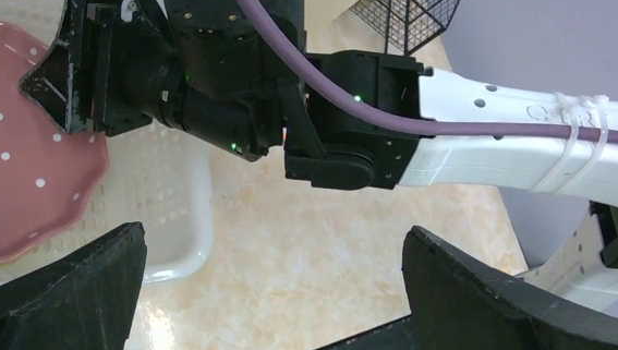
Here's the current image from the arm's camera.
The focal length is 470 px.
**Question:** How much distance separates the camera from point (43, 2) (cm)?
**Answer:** 36.9 centimetres

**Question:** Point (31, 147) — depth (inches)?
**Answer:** 13.8 inches

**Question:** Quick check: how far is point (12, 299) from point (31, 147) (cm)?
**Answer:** 31.7 centimetres

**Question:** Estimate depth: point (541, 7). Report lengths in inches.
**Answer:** 34.7 inches

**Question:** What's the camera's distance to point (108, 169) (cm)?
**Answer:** 37.5 centimetres

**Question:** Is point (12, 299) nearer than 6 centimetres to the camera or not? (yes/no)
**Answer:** no

